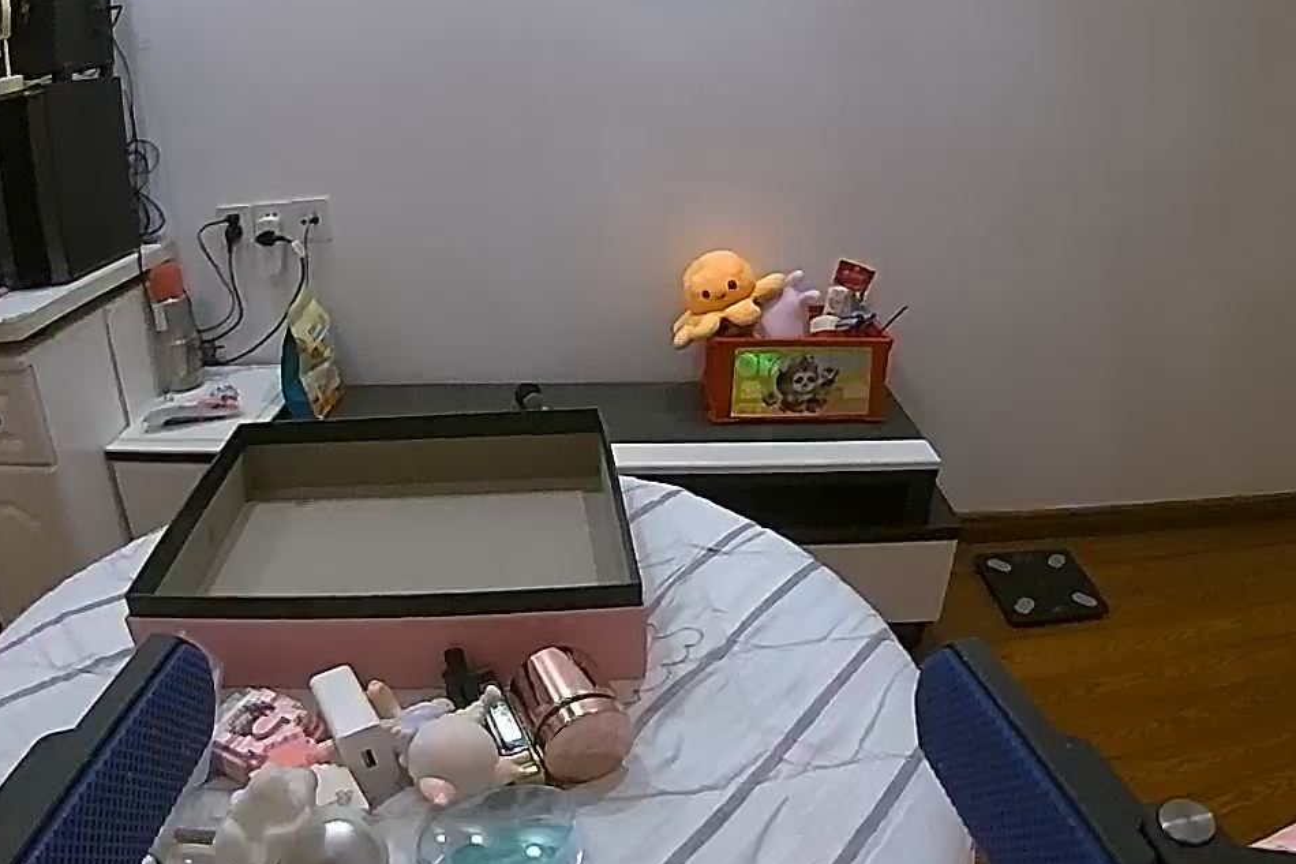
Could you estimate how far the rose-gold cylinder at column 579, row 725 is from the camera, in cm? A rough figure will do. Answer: I'd estimate 35cm.
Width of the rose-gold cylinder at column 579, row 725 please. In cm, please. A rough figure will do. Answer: About 4cm.
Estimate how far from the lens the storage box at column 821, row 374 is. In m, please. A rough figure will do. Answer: It's about 1.43m away.
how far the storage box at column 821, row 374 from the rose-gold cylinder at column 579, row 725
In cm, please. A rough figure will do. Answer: It comes to 118cm.
